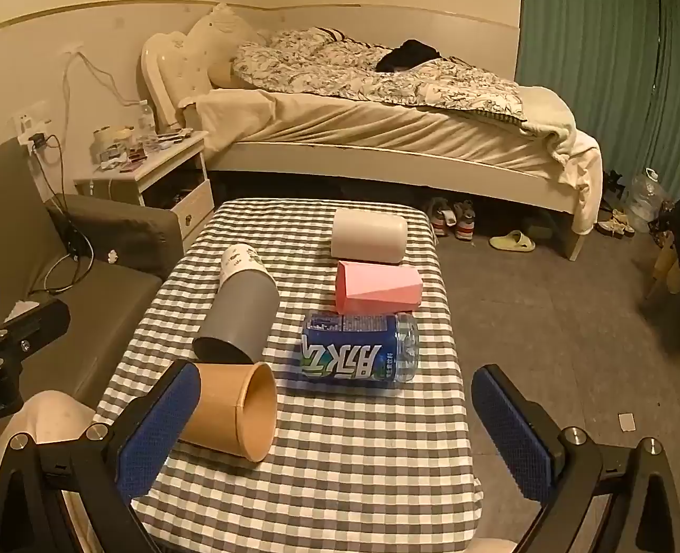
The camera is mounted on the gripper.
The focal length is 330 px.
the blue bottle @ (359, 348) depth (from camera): 11 inches.
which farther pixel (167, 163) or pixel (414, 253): Pixel (167, 163).
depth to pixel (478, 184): 49 inches.
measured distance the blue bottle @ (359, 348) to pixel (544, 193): 51 inches.
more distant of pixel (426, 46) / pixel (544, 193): Pixel (426, 46).
